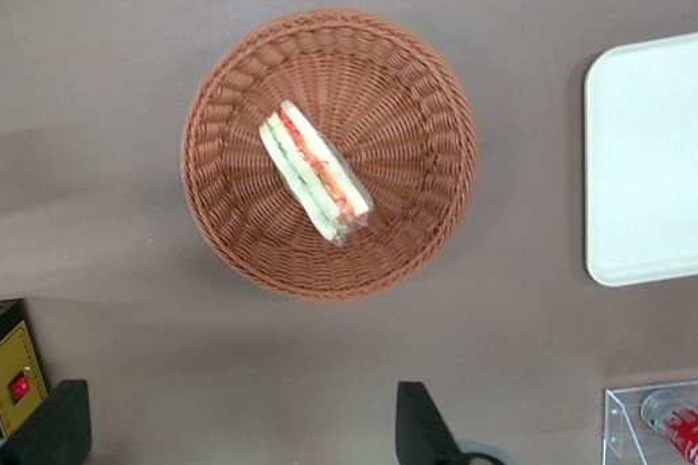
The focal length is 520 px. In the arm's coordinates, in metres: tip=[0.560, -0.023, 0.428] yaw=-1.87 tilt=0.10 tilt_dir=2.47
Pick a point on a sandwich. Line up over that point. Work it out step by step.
Sandwich: at (316, 172)
Where the gripper would land: (285, 171)
Error right in the picture ≈ 0.031 m
Error up in the picture ≈ 0.014 m
Picture right, in the arm's axes = (cos(yaw), sin(yaw)) = (cos(-1.87), sin(-1.87)) = (-0.295, -0.956)
Picture up, in the arm's axes = (-sin(yaw), cos(yaw)) = (0.956, -0.295)
Move = error right * picture right + error up * picture up = 0.031 * (-0.295, -0.956) + 0.014 * (0.956, -0.295) = (0.004, -0.034) m
New position = tip + move = (0.560, -0.023) + (0.004, -0.034) = (0.564, -0.057) m
Length of the move = sqrt(0.004^2 + (-0.034)^2) = 0.034 m
Lined up before the move (within 0.02 m)? 0.034 >= 0.02, so no
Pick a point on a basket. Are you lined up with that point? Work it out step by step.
Basket: at (416, 122)
Where the gripper would land: (285, 171)
Error right in the picture ≈ 0.138 m
Error up in the picture ≈ 0.053 m
Picture right, in the arm's axes = (cos(yaw), sin(yaw)) = (cos(-1.87), sin(-1.87)) = (-0.295, -0.956)
Picture up, in the arm's axes = (-sin(yaw), cos(yaw)) = (0.956, -0.295)
Move = error right * picture right + error up * picture up = 0.138 * (-0.295, -0.956) + 0.053 * (0.956, -0.295) = (0.010, -0.148) m
New position = tip + move = (0.560, -0.023) + (0.010, -0.148) = (0.570, -0.171) m
Length of the move = sqrt(0.010^2 + (-0.148)^2) = 0.148 m
Lined up (within 0.02 m)? 0.148 >= 0.02, so no
